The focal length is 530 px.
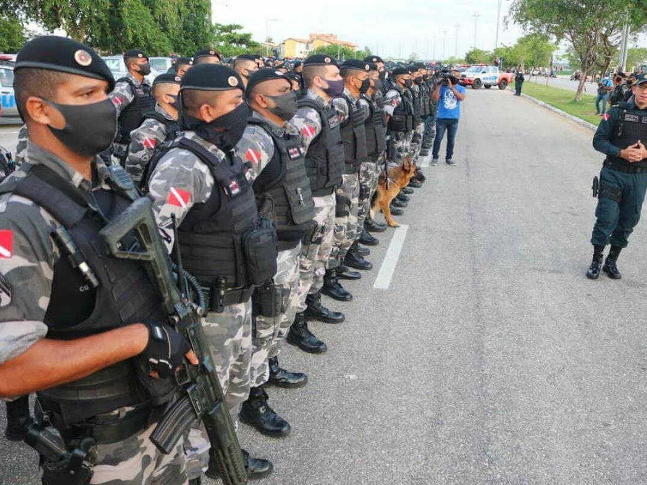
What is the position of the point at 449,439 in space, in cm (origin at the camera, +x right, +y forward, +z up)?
(69, 290, -108)

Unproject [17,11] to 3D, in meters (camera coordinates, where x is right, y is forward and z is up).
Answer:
(-12.20, 21.39, 9.19)

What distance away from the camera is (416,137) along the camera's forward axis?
9513mm

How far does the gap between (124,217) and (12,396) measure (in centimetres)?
53

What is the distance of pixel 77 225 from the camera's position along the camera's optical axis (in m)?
1.45

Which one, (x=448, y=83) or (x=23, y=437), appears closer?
(x=23, y=437)

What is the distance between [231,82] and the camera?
235cm

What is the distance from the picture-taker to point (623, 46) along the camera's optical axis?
17.6m

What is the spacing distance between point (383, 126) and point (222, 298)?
397 centimetres

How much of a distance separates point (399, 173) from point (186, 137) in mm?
4906

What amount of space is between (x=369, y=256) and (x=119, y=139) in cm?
293

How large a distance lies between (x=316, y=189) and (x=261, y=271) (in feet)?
5.31

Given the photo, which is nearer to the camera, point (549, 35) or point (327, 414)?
point (327, 414)

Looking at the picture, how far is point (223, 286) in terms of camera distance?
2.36 m

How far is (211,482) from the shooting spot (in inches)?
105

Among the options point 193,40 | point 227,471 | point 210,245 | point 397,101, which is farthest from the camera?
point 193,40

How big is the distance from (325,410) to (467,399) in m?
0.87

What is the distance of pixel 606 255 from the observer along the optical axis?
5.75m

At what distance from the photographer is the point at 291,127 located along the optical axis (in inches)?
135

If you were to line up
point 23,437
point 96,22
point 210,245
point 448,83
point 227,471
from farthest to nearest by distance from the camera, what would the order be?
point 96,22 > point 448,83 > point 23,437 > point 210,245 > point 227,471

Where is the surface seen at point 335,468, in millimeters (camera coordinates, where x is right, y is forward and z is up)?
(62, 2693, -1144)

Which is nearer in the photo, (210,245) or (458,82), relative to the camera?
(210,245)

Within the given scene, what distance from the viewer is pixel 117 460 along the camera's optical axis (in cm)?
173
